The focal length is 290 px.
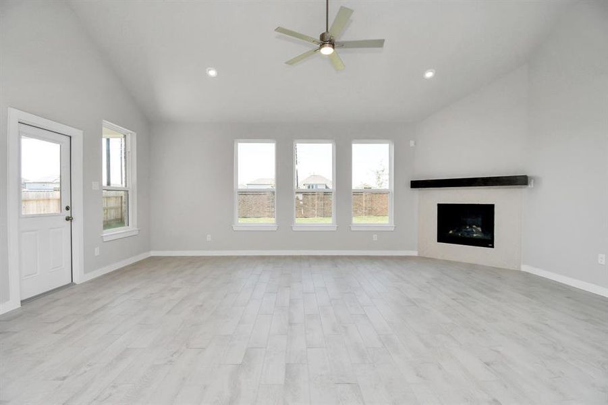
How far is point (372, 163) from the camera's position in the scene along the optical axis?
20.1 ft

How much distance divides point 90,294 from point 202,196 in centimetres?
276

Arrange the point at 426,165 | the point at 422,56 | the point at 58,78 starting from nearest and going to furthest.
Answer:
1. the point at 58,78
2. the point at 422,56
3. the point at 426,165

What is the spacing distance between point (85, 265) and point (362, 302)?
391 cm

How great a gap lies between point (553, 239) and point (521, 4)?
331cm

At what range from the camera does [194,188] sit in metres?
5.99

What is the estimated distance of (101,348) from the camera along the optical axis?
7.53 feet

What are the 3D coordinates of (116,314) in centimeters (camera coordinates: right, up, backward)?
(-193, -115, -299)

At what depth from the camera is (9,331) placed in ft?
8.46

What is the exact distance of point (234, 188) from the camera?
6.04 meters

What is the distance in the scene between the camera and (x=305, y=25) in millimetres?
3961

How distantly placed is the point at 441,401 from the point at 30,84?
4.90m

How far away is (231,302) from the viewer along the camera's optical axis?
3350mm

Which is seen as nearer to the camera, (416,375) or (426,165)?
(416,375)

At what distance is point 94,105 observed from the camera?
4.35 metres

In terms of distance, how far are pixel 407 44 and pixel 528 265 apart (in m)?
3.98

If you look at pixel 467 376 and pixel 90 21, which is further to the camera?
pixel 90 21

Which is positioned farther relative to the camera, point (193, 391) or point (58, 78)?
point (58, 78)

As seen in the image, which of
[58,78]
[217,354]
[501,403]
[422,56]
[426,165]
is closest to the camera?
[501,403]

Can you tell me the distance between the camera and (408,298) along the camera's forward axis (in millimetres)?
3492

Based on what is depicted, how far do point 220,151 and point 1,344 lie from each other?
14.2 ft

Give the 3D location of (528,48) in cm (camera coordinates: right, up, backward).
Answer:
(344, 236, -446)

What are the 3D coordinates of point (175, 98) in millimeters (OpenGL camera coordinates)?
(-2319, 1874, -5262)
